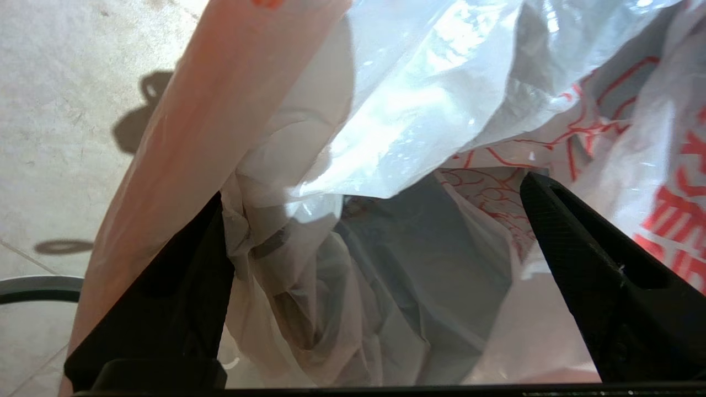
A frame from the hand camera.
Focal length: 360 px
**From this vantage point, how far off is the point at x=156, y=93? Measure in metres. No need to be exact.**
The camera is 0.32 metres from the point at x=156, y=93.

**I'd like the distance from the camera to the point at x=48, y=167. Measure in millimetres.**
The depth is 309 millimetres.

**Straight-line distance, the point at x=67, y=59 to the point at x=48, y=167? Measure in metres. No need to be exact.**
It comes to 0.09 metres.

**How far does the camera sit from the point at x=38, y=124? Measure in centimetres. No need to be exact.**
Somewhere near 30 centimetres.

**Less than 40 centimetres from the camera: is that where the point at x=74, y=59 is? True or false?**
True.

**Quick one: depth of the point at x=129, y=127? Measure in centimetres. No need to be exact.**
32 centimetres from the camera.

